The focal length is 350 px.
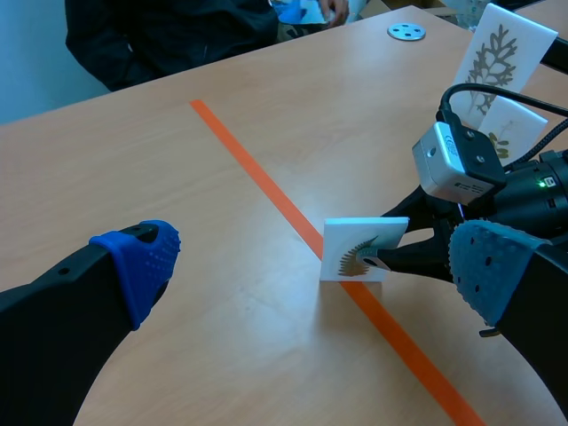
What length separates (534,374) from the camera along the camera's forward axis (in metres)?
0.296

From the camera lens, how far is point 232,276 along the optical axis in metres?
0.353

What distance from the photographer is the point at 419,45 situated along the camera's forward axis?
0.631 m

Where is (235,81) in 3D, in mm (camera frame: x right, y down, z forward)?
(-83, -223, 559)

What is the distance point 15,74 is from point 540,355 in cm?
111.8

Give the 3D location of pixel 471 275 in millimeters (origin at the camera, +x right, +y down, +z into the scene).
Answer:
(55, 17, 103)

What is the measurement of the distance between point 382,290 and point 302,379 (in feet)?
0.378

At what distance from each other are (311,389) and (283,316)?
6.8 cm

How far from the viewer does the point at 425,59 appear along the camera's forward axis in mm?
601

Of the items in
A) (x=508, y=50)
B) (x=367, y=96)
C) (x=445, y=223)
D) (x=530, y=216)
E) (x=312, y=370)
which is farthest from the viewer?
(x=367, y=96)

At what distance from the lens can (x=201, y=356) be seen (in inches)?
12.05

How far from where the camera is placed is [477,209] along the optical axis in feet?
0.773

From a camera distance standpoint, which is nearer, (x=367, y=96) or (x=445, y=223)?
(x=445, y=223)

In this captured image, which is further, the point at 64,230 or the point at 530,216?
the point at 64,230

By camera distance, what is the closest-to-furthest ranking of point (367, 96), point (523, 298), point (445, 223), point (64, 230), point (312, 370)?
1. point (523, 298)
2. point (445, 223)
3. point (312, 370)
4. point (64, 230)
5. point (367, 96)

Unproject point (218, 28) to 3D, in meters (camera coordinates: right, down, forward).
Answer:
(-0.151, -0.424, 0.768)

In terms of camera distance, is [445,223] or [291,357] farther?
[291,357]

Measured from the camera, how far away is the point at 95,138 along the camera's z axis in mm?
480

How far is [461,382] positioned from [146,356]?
0.273 meters

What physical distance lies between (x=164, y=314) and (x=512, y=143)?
1.376ft

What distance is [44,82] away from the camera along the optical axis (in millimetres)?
889

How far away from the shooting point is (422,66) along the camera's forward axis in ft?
1.923
